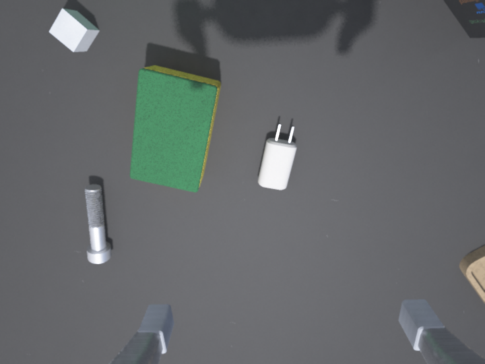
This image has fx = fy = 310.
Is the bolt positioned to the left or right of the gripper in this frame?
left

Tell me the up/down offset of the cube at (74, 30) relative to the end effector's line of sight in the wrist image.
up: 0.116 m

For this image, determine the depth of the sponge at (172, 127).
roughly 0.264 m

